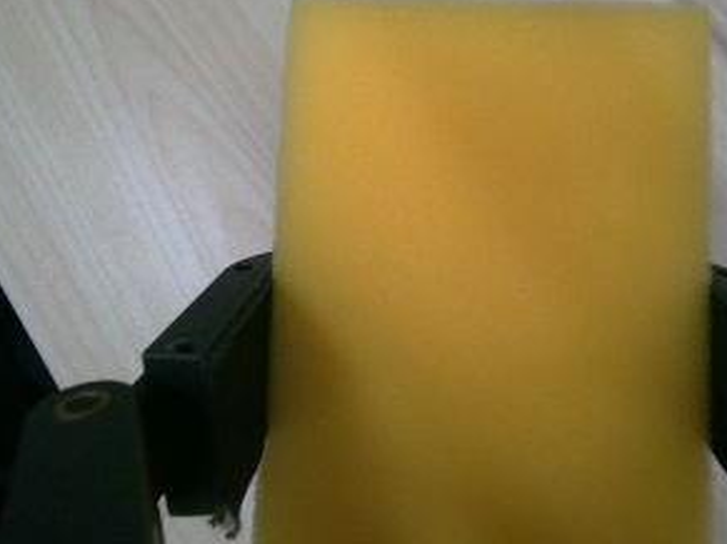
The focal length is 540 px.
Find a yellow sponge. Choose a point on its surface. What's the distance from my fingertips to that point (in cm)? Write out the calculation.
Where the fingertips would meet: pixel (463, 286), depth ~ 11.2 cm
Yellow sponge: pixel (493, 283), depth ~ 8.1 cm
Forward = object depth - fingertip depth = 8.1 - 11.2 = -3.1 cm
Right of the fingertips ~ 0.2 cm
Down from the fingertips ~ -0.3 cm
Total distance = sqrt(forward**2 + right**2 + down**2) = sqrt((-3.1)**2 + 0.2**2 + (-0.3)**2) = 3.1 cm
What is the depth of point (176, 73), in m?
0.168
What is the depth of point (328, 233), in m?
0.083
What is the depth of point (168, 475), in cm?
6.8
